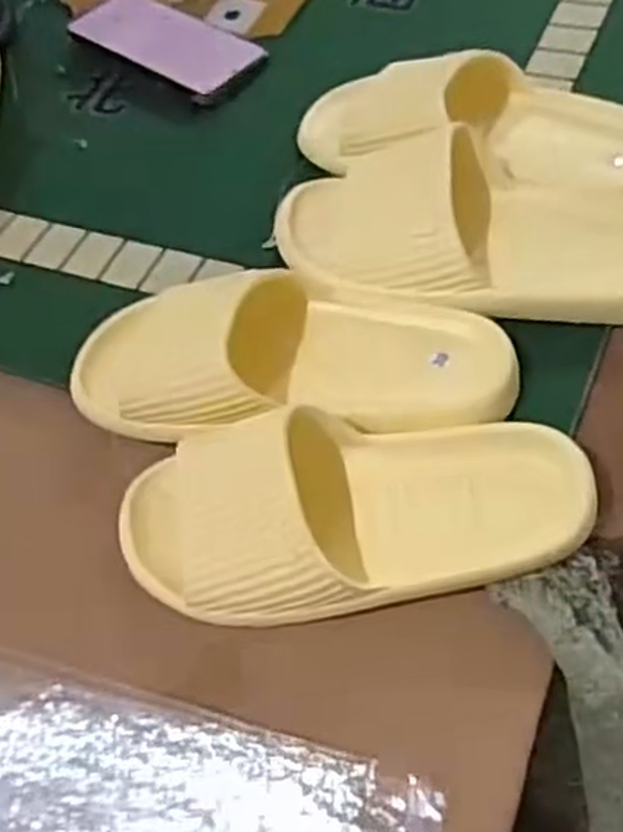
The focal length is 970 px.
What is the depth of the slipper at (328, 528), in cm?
49.7
